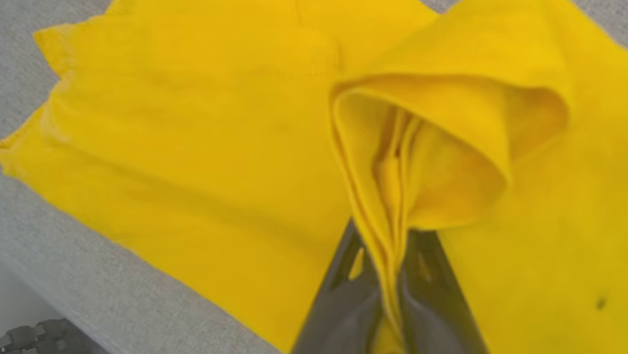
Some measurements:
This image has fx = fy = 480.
Query: Estimate how far from the lens pixel (48, 181) is. In millimeters, please. Leave out the unit.
Result: 219
Query: Let me know the depth of pixel (624, 318). In millimeters, please. Leave out the unit.
Result: 150
Query: Looking at this photo, would you say pixel (539, 343) is nearer to the camera than pixel (4, 266)?
Result: yes
Query: Depth estimate for pixel (240, 332), please. In millimeters, please. Leave out the unit.
Result: 209
